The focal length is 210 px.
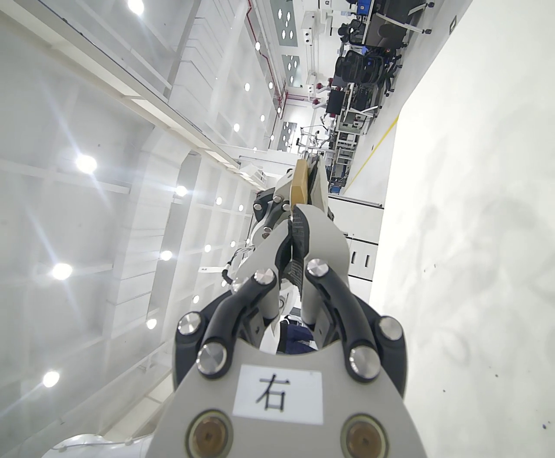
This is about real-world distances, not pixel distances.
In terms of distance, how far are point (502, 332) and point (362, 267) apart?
2051mm

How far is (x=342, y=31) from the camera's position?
3606 millimetres

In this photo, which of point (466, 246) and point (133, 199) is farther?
point (133, 199)

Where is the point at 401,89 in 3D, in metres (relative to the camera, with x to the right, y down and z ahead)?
(1.871, -1.983, 3.111)

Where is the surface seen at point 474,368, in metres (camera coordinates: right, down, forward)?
(0.162, 0.126, 0.158)

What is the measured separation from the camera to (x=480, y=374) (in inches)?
5.91

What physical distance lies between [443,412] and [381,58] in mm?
5045

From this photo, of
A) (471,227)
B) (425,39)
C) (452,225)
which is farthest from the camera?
(425,39)

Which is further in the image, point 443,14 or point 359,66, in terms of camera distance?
point 359,66

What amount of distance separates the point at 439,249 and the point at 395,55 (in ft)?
16.535

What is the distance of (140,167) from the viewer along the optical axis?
3.165 metres

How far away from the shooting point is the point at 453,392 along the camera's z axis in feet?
0.568

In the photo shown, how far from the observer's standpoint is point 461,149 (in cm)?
23.1

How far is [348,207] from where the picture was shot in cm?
218.9

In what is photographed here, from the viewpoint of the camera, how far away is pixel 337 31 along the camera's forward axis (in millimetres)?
3912

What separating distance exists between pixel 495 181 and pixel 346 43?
5118mm

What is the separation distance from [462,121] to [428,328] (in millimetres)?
250

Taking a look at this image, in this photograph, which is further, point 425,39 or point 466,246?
point 425,39

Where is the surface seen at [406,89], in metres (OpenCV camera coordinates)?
(1.803, -1.832, 2.869)

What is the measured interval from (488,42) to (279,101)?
282.81 inches

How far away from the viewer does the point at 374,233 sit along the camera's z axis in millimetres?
2105

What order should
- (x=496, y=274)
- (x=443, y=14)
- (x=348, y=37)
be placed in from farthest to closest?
(x=348, y=37), (x=443, y=14), (x=496, y=274)

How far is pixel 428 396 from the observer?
0.206 meters
